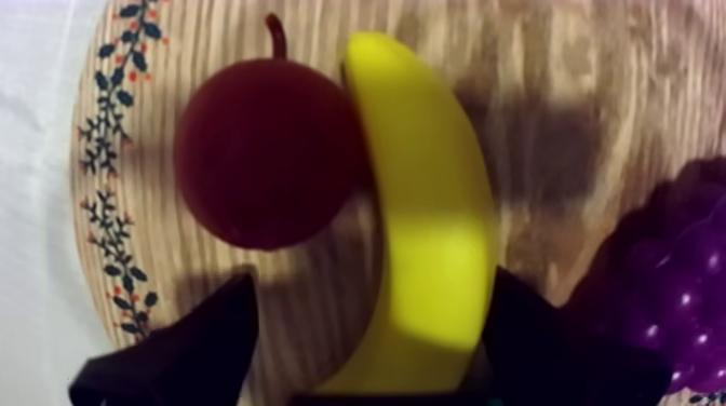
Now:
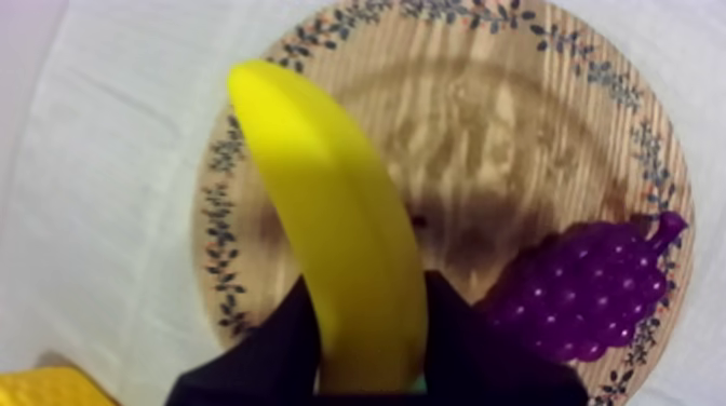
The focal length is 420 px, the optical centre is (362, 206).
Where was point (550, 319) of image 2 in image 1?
[700, 337]
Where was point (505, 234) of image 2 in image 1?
[597, 195]
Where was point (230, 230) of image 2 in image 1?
[136, 265]
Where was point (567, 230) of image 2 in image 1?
[681, 173]
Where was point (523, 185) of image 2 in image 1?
[618, 109]
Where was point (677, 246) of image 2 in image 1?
out of view
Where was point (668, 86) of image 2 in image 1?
out of view
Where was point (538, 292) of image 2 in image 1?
[684, 299]
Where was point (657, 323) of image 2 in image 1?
out of view
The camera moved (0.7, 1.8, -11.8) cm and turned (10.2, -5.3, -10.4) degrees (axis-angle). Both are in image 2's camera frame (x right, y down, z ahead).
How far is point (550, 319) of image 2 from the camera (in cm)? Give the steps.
In image 1: (700, 337)
Lens distortion: too large to triangulate
Estimated depth ≈ 19.2 cm
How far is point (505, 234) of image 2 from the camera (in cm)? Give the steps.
In image 1: (597, 195)
Lens distortion: too large to triangulate
Estimated depth ≈ 23.8 cm
